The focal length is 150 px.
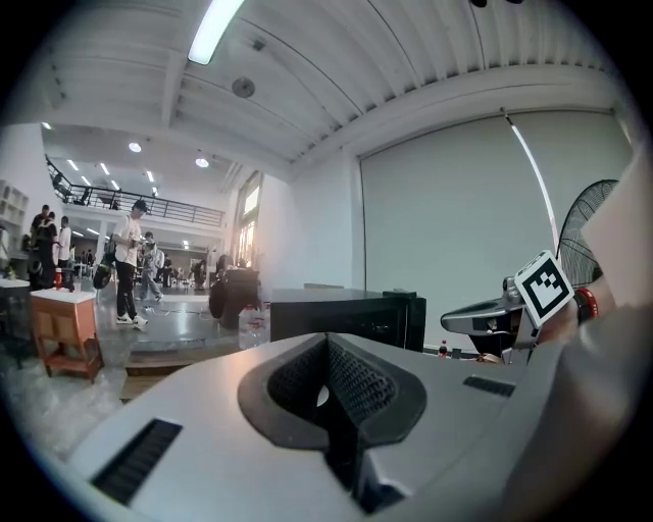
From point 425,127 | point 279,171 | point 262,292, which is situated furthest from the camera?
point 262,292

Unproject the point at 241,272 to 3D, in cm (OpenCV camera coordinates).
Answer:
(-129.0, 23.2, 218.6)

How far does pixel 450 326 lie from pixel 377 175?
6.445 feet

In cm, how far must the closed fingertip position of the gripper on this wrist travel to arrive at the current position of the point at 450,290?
152.6

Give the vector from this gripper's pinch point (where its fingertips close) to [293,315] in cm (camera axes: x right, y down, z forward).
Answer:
(-8.3, 8.0, 22.9)

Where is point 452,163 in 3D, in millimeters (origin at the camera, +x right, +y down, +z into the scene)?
(1275, -950, 1159)

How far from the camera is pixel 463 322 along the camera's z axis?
6.69 inches

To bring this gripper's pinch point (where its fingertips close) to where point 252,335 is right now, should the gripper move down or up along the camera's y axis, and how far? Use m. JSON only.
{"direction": "down", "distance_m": 0.777}

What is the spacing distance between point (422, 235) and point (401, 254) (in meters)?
0.29

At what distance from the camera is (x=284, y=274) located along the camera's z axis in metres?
2.40

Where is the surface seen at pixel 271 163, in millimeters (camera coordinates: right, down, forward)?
(-877, -1528, 2217)

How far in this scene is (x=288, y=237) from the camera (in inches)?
96.22

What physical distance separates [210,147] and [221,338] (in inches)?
99.98

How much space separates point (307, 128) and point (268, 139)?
60.4 cm

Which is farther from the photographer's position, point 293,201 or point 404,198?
point 293,201

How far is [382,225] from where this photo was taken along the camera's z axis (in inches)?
65.16

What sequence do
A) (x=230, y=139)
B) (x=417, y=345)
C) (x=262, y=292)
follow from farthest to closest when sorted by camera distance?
(x=262, y=292) → (x=230, y=139) → (x=417, y=345)

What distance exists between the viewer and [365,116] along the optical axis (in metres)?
1.48

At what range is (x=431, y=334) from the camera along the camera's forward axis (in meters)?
1.20

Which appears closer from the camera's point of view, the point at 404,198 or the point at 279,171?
the point at 404,198

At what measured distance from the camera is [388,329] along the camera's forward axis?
449 millimetres

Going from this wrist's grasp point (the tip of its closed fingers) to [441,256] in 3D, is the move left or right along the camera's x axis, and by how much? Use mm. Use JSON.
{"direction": "right", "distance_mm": 1046}

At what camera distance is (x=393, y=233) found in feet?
5.12

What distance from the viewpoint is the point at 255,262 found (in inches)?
128.67

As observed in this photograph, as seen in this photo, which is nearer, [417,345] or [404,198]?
[417,345]

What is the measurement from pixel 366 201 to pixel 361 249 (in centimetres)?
62.0

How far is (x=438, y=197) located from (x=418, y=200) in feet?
0.65
